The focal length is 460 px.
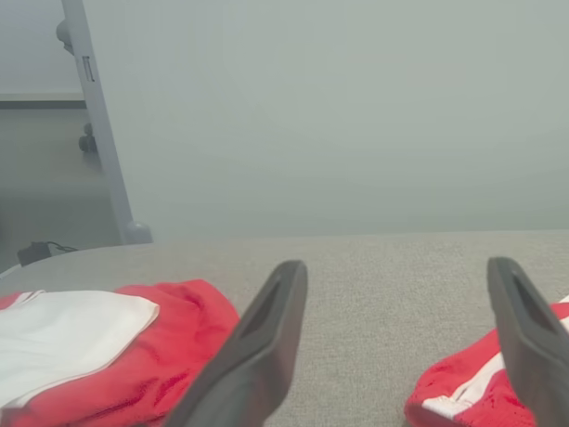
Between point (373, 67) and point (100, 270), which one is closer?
point (100, 270)

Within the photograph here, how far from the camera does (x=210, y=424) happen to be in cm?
6.7

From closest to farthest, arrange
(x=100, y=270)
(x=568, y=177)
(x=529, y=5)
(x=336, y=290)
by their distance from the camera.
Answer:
1. (x=336, y=290)
2. (x=100, y=270)
3. (x=529, y=5)
4. (x=568, y=177)

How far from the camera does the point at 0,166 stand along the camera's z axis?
1.978 metres

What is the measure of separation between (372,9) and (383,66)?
7.7cm

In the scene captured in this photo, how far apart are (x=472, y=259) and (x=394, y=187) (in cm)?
36.3

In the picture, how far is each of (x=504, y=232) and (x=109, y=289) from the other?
0.383 meters

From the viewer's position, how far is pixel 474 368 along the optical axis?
23.9 cm

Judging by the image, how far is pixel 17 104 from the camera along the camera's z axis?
8.726 ft

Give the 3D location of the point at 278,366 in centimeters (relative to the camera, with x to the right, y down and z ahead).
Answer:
(-0.1, 2.7, 8.1)

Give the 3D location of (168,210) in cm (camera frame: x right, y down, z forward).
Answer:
(-18.3, -0.4, 82.1)

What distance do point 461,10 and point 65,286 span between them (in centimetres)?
58.7

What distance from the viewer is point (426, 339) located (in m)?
0.300

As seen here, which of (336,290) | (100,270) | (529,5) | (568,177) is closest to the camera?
(336,290)

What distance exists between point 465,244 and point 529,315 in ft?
1.245

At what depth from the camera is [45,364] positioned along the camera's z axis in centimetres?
28.6

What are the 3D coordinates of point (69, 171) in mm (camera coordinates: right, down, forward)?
(-765, -150, 1920)

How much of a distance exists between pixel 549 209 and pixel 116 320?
0.701 metres

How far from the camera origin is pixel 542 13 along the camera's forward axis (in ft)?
1.993

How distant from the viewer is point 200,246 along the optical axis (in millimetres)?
490

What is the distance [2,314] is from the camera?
1.095ft

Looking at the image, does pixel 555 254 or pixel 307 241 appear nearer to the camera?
pixel 555 254

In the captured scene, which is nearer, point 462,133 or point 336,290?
point 336,290
